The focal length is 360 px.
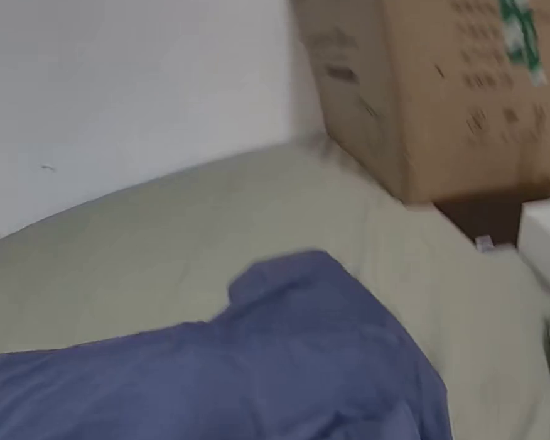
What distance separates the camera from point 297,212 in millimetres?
693

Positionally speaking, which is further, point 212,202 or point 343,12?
point 212,202

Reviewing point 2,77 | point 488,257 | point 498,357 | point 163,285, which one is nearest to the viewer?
point 498,357

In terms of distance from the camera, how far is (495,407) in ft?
0.908

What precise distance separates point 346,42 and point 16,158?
110.8cm

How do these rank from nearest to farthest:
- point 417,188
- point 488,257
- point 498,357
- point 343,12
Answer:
point 498,357 < point 488,257 < point 417,188 < point 343,12

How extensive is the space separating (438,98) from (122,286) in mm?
632

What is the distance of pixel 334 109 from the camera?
1030 mm

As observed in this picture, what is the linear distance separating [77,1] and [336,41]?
771 mm

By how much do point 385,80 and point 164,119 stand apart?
2.390ft

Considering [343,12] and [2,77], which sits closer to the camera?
[343,12]

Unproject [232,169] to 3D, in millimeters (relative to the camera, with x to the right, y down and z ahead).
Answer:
(-118, -148, 1032)

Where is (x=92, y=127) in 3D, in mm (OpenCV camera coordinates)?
(-577, -330, 1064)

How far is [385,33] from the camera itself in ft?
1.786

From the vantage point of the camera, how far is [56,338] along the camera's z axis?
478 millimetres

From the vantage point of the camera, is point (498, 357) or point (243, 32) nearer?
point (498, 357)

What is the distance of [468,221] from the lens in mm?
564

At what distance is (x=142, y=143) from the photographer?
111.6cm

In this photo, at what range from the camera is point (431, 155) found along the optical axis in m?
0.601

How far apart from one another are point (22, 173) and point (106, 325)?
93.4cm

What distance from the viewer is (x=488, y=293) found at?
41.3 cm

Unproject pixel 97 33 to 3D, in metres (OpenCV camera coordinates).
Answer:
(-0.503, -0.613, 0.945)

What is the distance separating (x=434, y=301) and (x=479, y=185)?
329 mm
